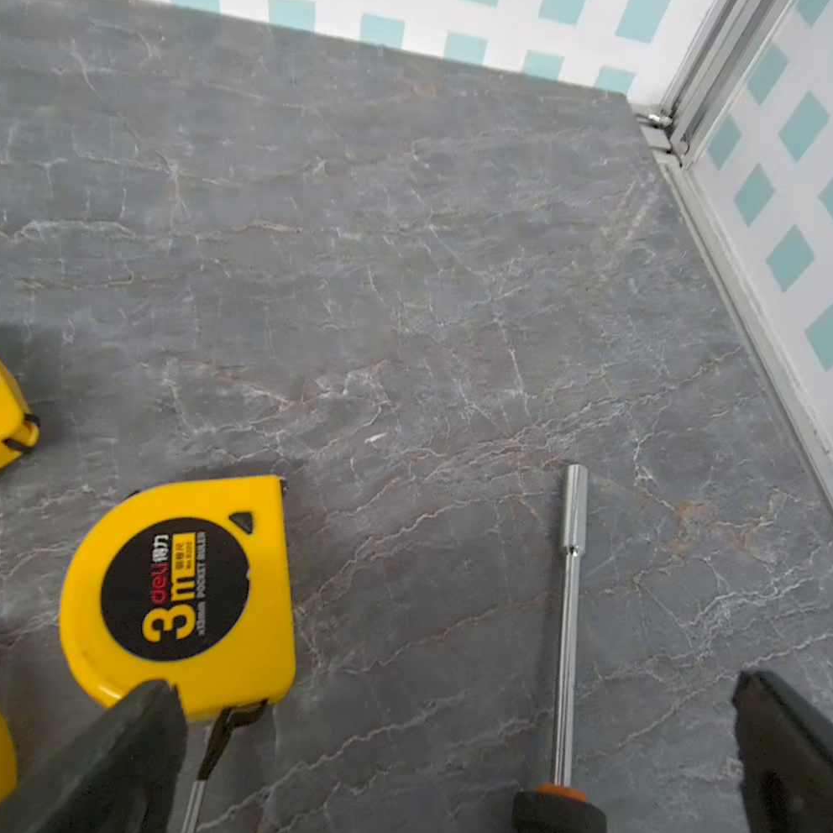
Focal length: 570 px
Determine whether the gripper is lined up with the screwdriver at (x=568, y=631) to a tolerance of 4 cm. Answer yes or no.
No
How far ahead of your fingertips is the screwdriver at (x=568, y=631), counting only the way the gripper faces, in centimeters?
7.4 cm
